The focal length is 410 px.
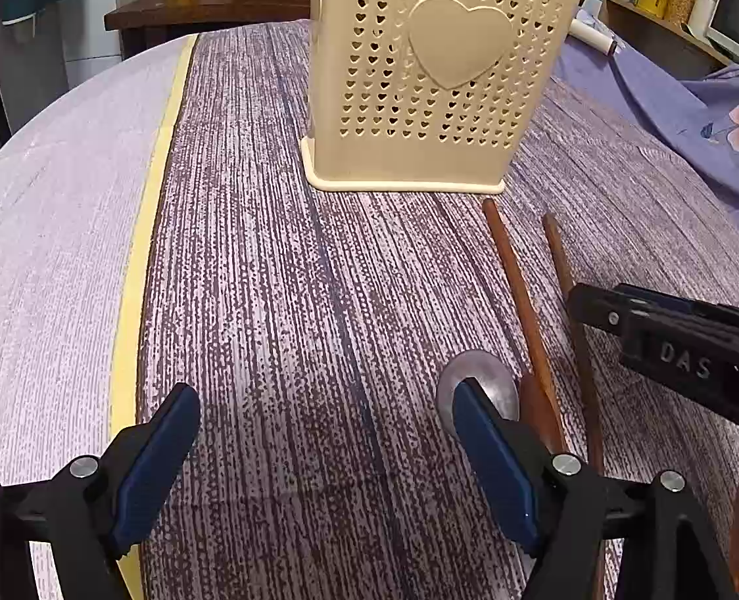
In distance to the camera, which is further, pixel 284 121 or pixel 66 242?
pixel 284 121

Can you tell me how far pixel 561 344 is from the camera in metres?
0.18

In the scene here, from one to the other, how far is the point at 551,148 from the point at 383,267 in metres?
0.23

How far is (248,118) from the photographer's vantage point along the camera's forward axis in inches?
10.46

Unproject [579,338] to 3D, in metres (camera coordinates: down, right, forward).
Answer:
(0.021, 0.108, 0.187)

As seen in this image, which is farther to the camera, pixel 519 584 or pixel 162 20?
pixel 162 20

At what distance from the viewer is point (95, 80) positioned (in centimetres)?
28.6

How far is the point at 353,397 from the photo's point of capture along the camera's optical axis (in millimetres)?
150

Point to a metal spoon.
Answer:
(481,374)

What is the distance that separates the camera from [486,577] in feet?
0.37

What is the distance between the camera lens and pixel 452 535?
0.12 metres

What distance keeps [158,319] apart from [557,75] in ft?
2.62

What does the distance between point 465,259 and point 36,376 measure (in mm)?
212

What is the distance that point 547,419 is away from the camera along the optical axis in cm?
14.9

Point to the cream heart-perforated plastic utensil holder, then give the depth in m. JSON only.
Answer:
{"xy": [435, 59], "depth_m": 0.170}

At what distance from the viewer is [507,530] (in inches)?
2.85

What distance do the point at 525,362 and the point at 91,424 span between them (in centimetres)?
18.3

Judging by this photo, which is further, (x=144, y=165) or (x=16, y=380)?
(x=144, y=165)

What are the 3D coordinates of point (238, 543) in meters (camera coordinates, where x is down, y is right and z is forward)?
(0.080, -0.040, 0.109)
